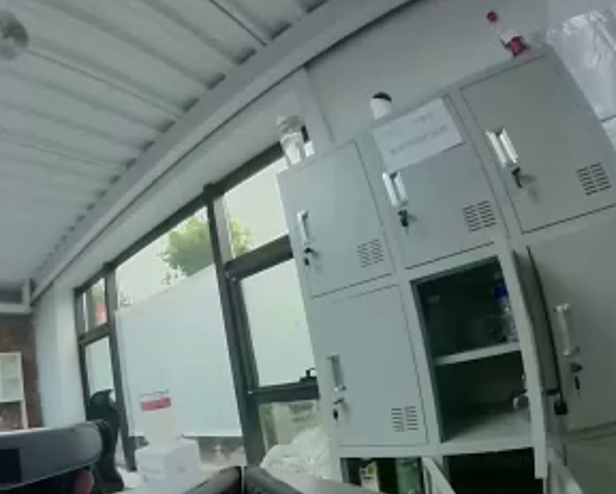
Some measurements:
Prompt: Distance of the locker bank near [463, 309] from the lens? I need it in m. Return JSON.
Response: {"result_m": 1.08}

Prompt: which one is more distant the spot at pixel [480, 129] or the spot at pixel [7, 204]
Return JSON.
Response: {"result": "spot at pixel [7, 204]"}

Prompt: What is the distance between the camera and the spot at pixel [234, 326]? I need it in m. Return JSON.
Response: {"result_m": 2.07}

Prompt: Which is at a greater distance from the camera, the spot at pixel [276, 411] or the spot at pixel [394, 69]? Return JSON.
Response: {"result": "spot at pixel [276, 411]"}

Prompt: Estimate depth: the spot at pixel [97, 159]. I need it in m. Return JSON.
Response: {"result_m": 2.19}

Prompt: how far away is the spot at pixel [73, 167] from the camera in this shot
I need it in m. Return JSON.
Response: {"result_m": 2.16}

